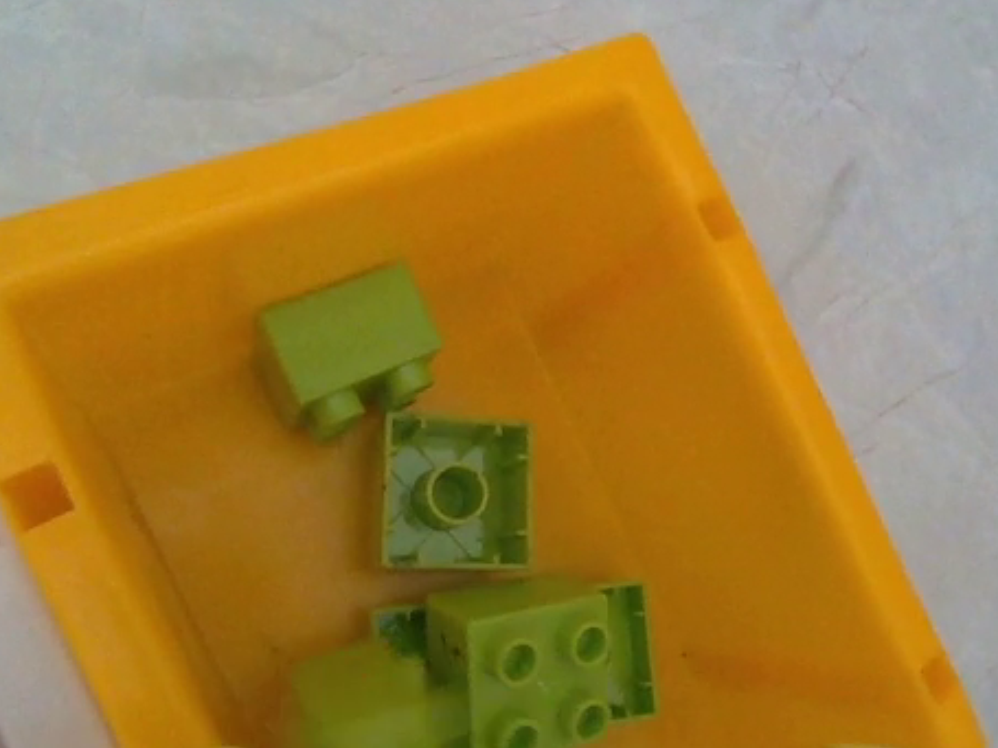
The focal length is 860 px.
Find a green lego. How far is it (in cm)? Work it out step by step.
Position in the image: (354, 341)
Endpoints: (327, 288), (364, 398)
Size in the image = sqrt((364 - 327)**2 + (398 - 288)**2) = 116 px
Real size ~ 2.3 cm
Distance = focal length * real size / size in the image = 860 * 2.3 / 116 = 17.1 cm
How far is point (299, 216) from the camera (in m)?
0.125
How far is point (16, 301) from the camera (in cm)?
10.8
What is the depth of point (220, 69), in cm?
19.9
